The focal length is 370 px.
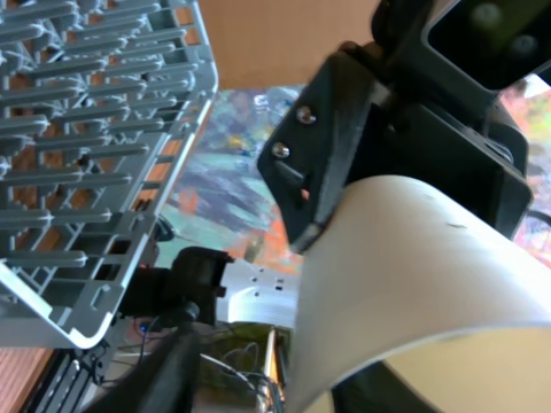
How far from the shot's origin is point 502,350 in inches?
4.00

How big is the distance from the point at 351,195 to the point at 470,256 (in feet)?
0.158

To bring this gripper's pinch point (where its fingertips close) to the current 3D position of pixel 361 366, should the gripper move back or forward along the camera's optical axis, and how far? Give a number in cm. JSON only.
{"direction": "back", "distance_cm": 2.6}

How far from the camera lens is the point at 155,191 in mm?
460

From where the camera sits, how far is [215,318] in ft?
1.371

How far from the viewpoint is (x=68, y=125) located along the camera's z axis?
1.361 feet

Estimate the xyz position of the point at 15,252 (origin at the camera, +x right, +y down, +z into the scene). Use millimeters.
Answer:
(-240, 43, 335)

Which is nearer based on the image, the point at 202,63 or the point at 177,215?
the point at 202,63

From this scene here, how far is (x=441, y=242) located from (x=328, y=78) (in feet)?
0.264

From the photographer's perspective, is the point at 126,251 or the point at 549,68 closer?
the point at 549,68

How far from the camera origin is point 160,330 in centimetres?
44.4

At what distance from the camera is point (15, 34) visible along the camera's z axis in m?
0.313

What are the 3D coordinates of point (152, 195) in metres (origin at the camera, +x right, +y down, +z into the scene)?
(-0.151, -0.013, 0.451)

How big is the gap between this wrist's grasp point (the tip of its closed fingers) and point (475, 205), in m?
0.119

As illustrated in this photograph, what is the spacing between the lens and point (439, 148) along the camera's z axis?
0.164 metres

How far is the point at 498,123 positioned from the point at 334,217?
159 mm

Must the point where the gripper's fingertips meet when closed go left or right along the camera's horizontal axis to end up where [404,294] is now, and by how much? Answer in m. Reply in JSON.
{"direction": "right", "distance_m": 0.029}

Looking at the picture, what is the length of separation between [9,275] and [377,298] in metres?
0.259

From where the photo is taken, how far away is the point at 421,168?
170 millimetres

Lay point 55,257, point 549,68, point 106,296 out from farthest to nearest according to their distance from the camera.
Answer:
point 106,296, point 55,257, point 549,68

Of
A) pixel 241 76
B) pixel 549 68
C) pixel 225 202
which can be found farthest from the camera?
pixel 225 202

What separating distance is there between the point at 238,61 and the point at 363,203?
2.476ft

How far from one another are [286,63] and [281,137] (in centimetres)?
68.7

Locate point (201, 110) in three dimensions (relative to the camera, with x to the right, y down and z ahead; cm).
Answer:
(-11.3, -14.6, 56.4)

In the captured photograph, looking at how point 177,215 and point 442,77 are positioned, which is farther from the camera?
point 177,215

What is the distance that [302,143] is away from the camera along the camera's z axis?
143 millimetres

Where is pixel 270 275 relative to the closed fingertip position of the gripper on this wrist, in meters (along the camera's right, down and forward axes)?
(-0.003, 0.046, 0.336)
